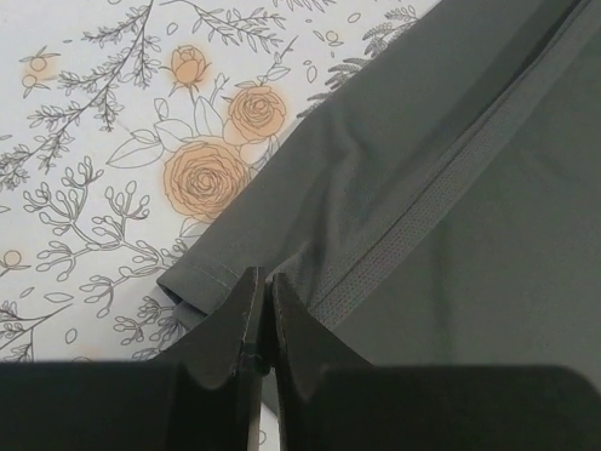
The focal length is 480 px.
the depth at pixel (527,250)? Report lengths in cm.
24.1 cm, roughly.
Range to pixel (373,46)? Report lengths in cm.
The depth is 24.3 cm.
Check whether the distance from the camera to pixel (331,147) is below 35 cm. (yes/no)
yes
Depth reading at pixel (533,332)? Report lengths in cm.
23.5 cm.
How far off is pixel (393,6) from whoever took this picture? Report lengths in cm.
Approximately 24.9 cm.
